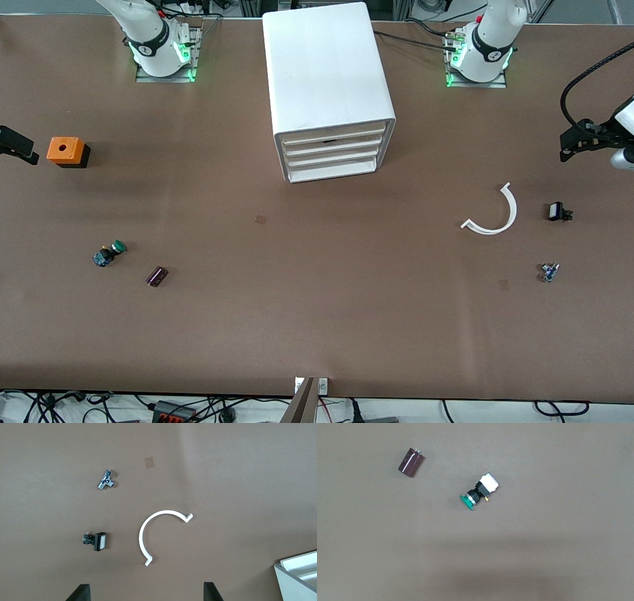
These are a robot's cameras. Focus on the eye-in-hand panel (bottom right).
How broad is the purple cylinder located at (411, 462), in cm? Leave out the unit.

3.4

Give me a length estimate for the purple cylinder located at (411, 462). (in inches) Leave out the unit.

2.1

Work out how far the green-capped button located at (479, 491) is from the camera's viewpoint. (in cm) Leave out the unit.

50.6

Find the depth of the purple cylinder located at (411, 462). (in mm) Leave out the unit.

501

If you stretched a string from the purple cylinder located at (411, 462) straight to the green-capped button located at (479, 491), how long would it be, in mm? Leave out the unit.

149

